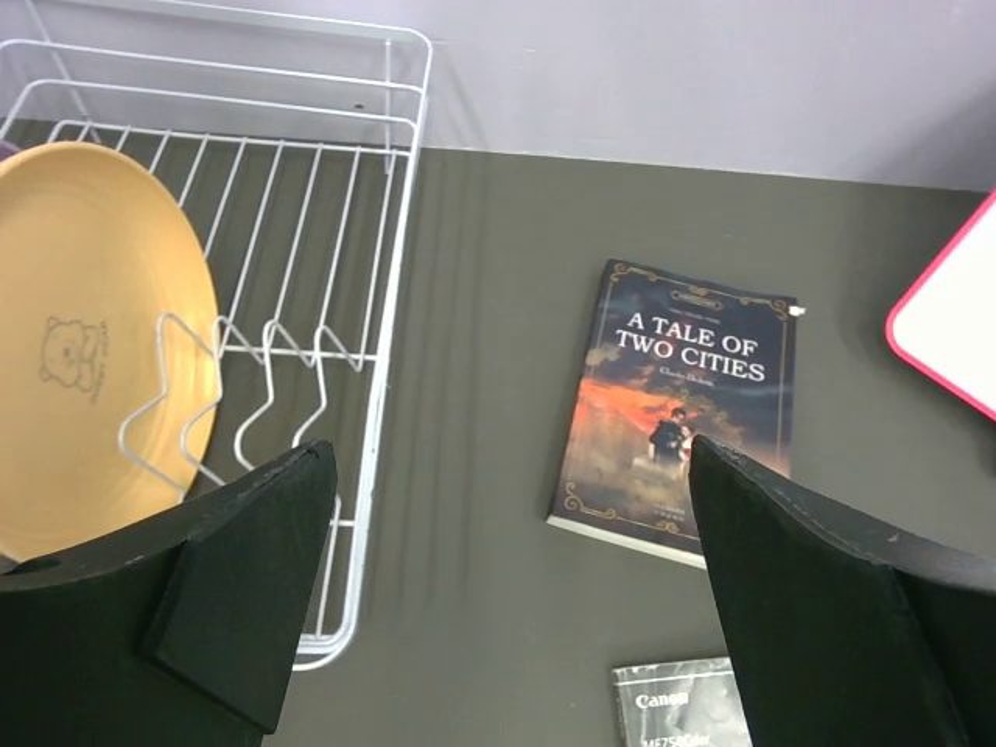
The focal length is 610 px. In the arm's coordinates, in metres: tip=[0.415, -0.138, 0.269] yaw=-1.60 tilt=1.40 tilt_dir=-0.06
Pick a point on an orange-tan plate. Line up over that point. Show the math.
Orange-tan plate: at (101, 256)
Spot straight below the gripper: (456, 614)
Gap right in the image ≈ -0.193 m
Gap up in the image ≈ 0.147 m
Image right, in the arm's axes = (cos(yaw), sin(yaw)) = (cos(-1.60), sin(-1.60)) = (-0.029, -1.000)
Image up, in the arm's axes = (-sin(yaw), cos(yaw)) = (1.000, -0.029)
Move = gap right · image right + gap up · image up = -0.193 · (-0.029, -1.000) + 0.147 · (1.000, -0.029) = (0.153, 0.189) m
Goal = tip + move = (0.415, -0.138) + (0.153, 0.189) = (0.568, 0.051) m
Length of the move = √(0.153² + 0.189²) = 0.243 m
Lined up to begin with (within 0.02 m)? 0.243 ≥ 0.02, so no
